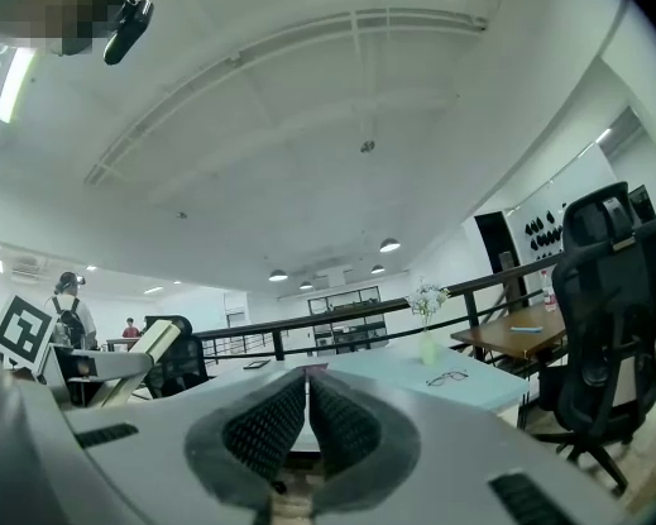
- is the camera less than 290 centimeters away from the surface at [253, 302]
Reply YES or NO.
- NO
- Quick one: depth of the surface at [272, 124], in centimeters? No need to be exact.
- 221 centimeters
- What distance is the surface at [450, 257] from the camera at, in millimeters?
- 4314 millimeters
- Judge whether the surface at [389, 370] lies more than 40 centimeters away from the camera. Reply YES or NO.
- YES
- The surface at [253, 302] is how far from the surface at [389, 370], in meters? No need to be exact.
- 6.40 meters
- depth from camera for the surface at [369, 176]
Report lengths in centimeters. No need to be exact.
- 356 centimeters
